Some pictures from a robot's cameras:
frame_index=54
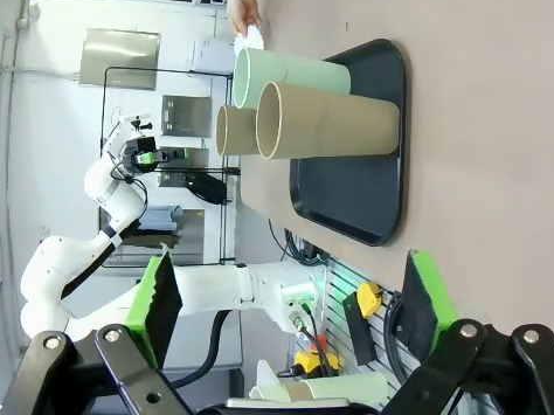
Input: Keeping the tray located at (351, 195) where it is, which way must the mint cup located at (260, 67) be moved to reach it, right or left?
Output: Right
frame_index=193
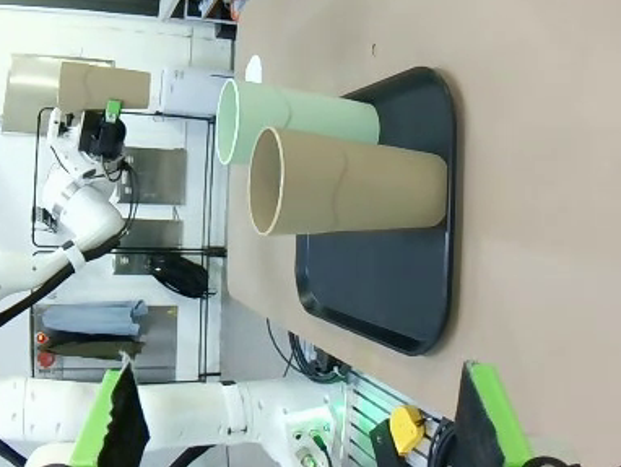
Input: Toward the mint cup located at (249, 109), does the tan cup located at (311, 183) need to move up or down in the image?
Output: Up
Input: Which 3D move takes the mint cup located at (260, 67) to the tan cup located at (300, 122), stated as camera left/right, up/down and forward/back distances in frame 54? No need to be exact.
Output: 2 in right, then 3 in down, then 5 in back
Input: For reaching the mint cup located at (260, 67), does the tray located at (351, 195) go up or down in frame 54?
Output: Up
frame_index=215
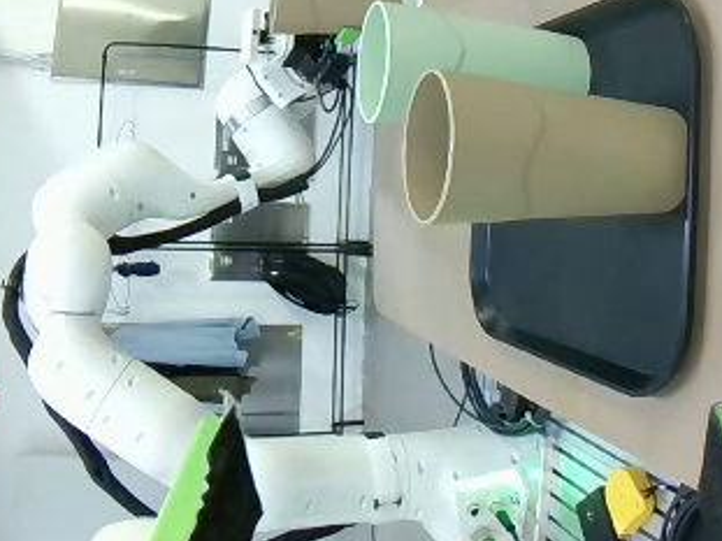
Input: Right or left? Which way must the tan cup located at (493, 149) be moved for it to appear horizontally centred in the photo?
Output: Left
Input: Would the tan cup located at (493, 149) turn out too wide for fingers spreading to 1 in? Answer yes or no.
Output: Yes
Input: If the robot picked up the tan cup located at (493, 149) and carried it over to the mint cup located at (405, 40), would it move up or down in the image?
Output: Up
